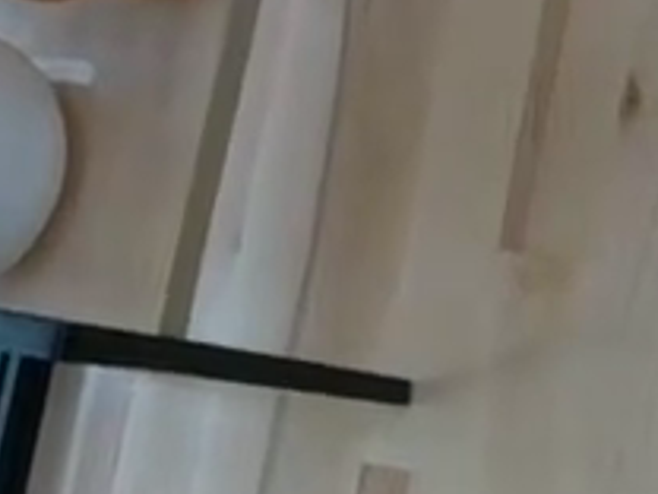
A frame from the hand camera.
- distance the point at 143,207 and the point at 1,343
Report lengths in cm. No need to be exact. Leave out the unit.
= 6
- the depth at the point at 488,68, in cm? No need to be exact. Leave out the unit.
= 45
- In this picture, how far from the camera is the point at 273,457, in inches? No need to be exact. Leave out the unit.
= 18
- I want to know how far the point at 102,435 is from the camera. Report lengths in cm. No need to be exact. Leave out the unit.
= 52
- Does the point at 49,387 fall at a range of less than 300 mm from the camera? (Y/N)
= N
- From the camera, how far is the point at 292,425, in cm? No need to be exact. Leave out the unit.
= 46
